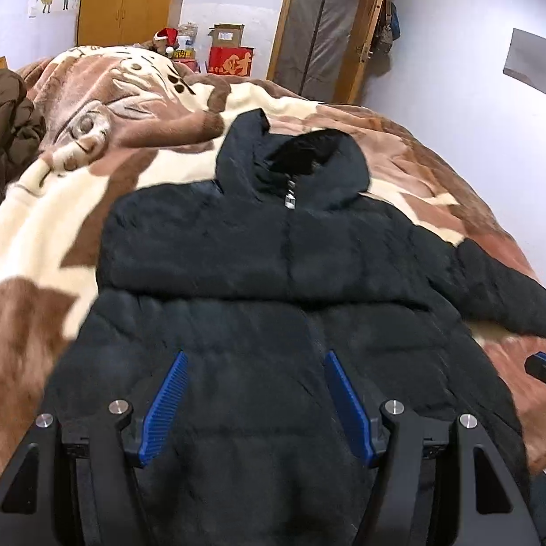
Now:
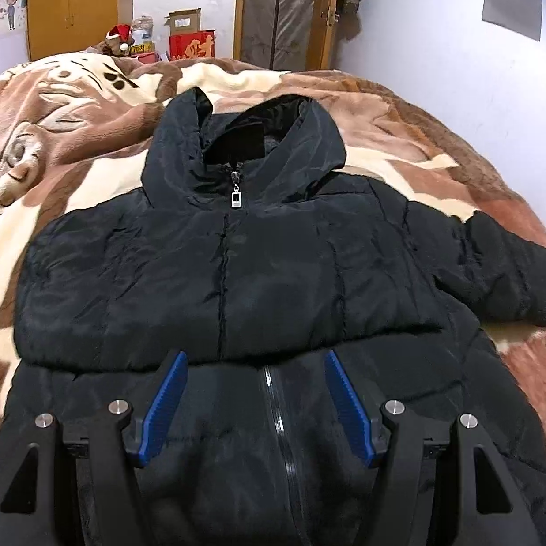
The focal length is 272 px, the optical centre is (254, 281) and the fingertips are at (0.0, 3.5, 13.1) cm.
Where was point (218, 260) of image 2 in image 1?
[285, 239]
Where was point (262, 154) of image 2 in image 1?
[309, 172]
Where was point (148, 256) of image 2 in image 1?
[231, 227]
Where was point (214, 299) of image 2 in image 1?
[282, 263]
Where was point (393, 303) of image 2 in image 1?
[399, 286]
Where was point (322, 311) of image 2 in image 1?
[353, 281]
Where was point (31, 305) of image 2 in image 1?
[126, 247]
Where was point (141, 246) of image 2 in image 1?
[225, 219]
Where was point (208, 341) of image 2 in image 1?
[278, 287]
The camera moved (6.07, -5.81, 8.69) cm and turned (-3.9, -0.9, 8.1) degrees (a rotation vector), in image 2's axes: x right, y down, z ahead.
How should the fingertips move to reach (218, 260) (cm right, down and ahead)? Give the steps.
Same point in image 1: (285, 239)
Lens distortion: small
With the camera's turn undone = (285, 239) rotated by (3.9, 0.9, -8.1) degrees = (282, 215)
Disparity in x = 282 − 218 = 64 px
Pixels from centre = 282 − 254 = 28 px
Depth = (focal length × move right − pixels from centre × move ahead) ÷ disparity = (272 × 6.07 − 28 × 8.69) ÷ 64 = (1651.04 − 243.32) ÷ 64 = 1407.72 ÷ 64 = 22.0 cm
Right of the camera = (x − centre x) × depth ÷ focal length = (218 − 254) × 22.0 ÷ 272 = -2.9 cm
Down from the camera = (y − centre y) × depth ÷ focal length = (260 − 281) × 22.0 ÷ 272 = -1.7 cm
From the fingertips = (right, down, depth) − fingertips = (-2.9, -1.7, 22.0) − (0.0, 3.5, 13.1) = (-2.9, -5.2, 8.9) cm
Would the fingertips close on that exact spot? no
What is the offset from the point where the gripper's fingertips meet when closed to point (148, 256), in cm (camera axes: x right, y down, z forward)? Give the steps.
Same point in image 1: (231, 227)
Lens distortion: too large to triangulate
Depth by eye ≈ 21.9 cm
Right of the camera ≈ -9.1 cm
Down from the camera ≈ -2.1 cm
From the fingertips = (right, down, depth) − fingertips = (-9.1, -2.1, 21.9) − (0.0, 3.5, 13.1) = (-9.1, -5.6, 8.8) cm
Would the fingertips close on that exact spot? no
